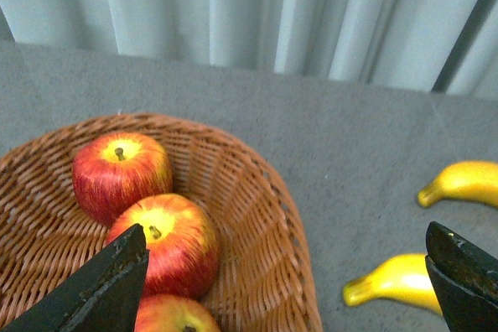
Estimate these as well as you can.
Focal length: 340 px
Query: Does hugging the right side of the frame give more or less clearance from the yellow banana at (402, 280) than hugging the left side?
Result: less
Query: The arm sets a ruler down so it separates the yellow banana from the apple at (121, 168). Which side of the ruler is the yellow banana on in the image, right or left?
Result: right
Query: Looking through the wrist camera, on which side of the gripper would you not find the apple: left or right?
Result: right
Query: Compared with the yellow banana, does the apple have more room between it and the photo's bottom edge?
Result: yes
